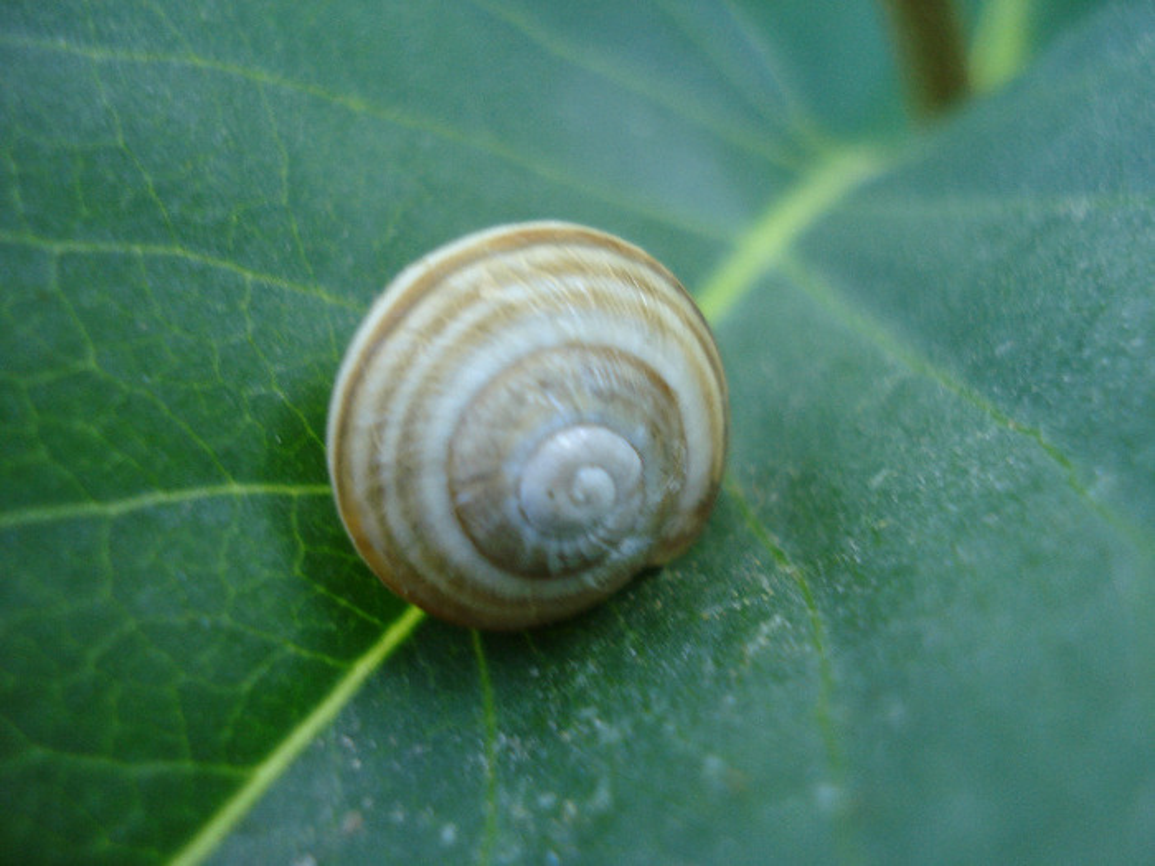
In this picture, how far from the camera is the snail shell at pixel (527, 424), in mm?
Depth: 55 millimetres.
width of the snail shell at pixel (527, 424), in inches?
About 0.7 inches.
